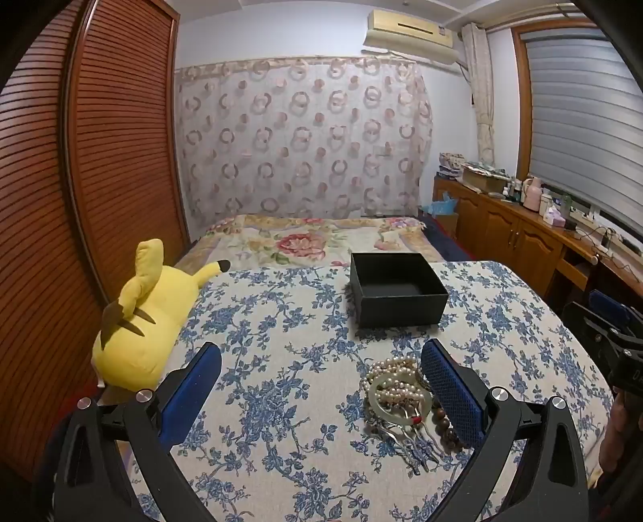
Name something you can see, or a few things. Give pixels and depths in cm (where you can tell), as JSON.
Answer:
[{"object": "wooden wardrobe", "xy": [80, 181]}, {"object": "blue-flowered tablecloth", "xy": [281, 361], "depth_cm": 29.3}, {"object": "yellow plush toy", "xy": [141, 321], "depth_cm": 46.2}, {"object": "bed", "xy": [306, 241], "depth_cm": 130.3}, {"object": "cluttered sideboard", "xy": [523, 225], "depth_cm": 114.8}]

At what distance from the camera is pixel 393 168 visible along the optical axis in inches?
80.93

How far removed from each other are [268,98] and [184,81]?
2.742 feet

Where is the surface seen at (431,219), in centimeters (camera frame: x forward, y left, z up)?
(157.2, -77.1, 37.1)

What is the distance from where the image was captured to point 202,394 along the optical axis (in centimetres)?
8.6

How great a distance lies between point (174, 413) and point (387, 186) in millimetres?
2343

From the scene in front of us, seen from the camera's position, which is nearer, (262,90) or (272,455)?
(272,455)

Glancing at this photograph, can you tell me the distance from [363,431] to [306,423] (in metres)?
0.059

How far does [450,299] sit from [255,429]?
36.6cm

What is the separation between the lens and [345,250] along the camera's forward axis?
1211 mm

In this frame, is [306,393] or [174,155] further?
[174,155]

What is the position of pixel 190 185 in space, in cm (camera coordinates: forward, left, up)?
(196.1, 120.6, 81.4)

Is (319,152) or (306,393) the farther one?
(319,152)

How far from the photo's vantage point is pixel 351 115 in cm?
181.1

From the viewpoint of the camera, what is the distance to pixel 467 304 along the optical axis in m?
0.377

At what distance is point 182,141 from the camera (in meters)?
1.738

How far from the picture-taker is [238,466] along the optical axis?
0.174 metres

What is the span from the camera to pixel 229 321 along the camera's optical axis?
0.356 metres
